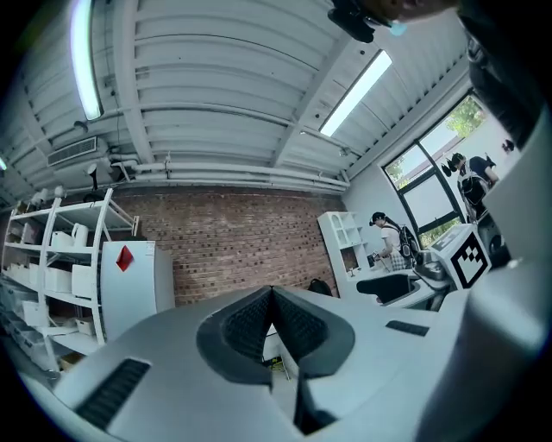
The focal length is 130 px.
Depth check: is pixel [169, 156] in front of pixel [305, 230] from the camera's point of view?
Answer: yep
Depth reading at pixel [292, 164] (cm)? Answer in a sentence.
Answer: That's 235 centimeters.
distance camera pixel [160, 221]
Answer in cm. Tell me briefly.
Answer: Around 134 centimeters.
In three-dimensional space, how far apart are pixel [169, 156] and pixel [160, 221] (cm)? Tell me briefly.
Answer: About 80 centimeters.
Checking: how far is pixel [249, 249] from pixel [305, 230] (cm)? Tell me briefly.
Answer: About 102 centimeters.
